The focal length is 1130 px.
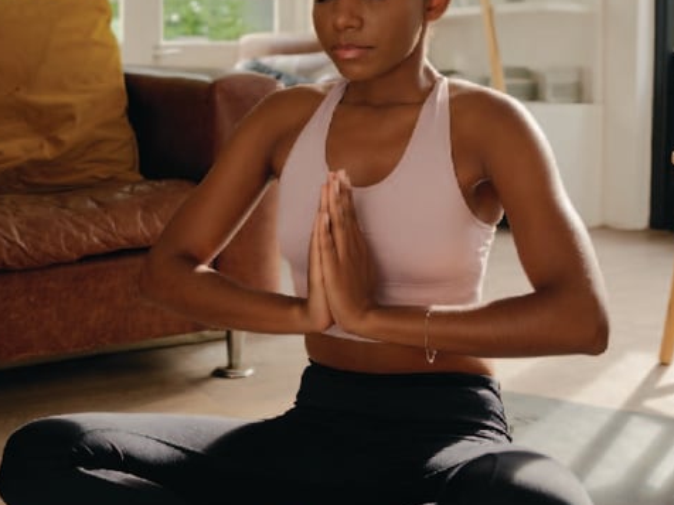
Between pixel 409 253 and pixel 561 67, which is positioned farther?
pixel 561 67

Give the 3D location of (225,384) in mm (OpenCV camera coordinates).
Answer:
(-254, 301, 2604)

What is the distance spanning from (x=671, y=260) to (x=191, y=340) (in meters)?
1.98

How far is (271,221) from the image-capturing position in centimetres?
266

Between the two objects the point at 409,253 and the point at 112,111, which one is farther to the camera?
the point at 112,111

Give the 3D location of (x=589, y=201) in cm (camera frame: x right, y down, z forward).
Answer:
(111, -22, 493)

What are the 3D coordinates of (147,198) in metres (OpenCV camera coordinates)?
(-0.43, -0.12, 2.59)

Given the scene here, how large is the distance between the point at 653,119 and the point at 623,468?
3.00 meters

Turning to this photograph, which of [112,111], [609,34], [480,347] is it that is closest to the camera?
[480,347]

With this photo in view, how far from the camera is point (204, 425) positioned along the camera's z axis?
134 centimetres

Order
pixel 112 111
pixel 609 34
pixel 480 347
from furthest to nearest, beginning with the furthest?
pixel 609 34 > pixel 112 111 > pixel 480 347

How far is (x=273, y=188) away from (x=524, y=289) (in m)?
1.10

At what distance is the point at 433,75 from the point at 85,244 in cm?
126

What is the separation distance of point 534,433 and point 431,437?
3.58ft

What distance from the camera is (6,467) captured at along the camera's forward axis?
48.7 inches

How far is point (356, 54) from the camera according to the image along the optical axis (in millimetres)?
1283

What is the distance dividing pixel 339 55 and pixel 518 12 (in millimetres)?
3852

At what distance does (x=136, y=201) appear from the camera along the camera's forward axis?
2.57 m

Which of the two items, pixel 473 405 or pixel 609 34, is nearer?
pixel 473 405

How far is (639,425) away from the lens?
7.66ft

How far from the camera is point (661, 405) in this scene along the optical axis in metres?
2.47

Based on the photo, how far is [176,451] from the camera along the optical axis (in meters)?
1.27

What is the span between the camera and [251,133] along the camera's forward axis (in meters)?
1.43
